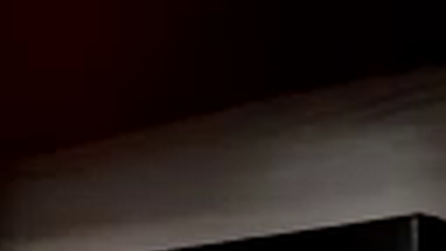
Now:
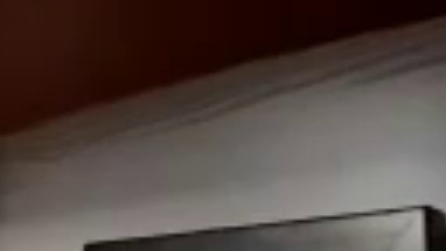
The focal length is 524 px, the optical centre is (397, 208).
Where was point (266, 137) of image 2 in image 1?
[284, 162]
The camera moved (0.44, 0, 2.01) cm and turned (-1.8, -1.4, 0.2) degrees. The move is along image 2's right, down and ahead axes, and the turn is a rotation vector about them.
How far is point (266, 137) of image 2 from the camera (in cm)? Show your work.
Same point in image 1: (284, 162)
Lens distortion: small
Without the rotation = (284, 162) rotated by (1.8, 1.4, -0.2) degrees = (297, 146)
Disparity in x = 297 - 266 = 31 px
Pixels from centre = 297 - 397 = -100 px
Depth = (focal length · move right - pixels from centre · move ahead) / disparity = (524 · 0.44 - (-100) · 2.01) / 31 = (230.56 - (-201)) / 31 = 431.56 / 31 = 13.9 cm
